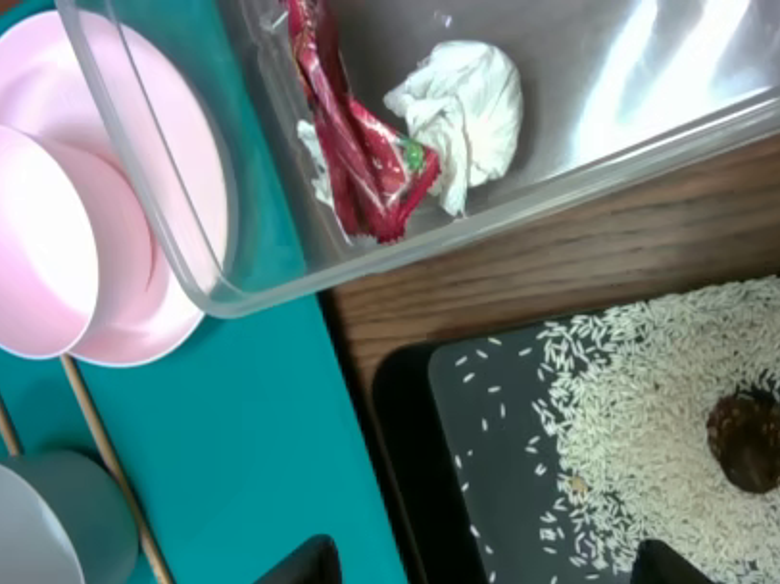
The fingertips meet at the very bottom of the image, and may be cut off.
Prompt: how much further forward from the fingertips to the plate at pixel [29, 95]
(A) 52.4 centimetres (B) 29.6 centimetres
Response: B

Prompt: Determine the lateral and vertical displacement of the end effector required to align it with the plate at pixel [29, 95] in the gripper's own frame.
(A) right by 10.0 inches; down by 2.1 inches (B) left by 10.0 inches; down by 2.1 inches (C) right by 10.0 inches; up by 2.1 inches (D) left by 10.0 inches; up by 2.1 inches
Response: D

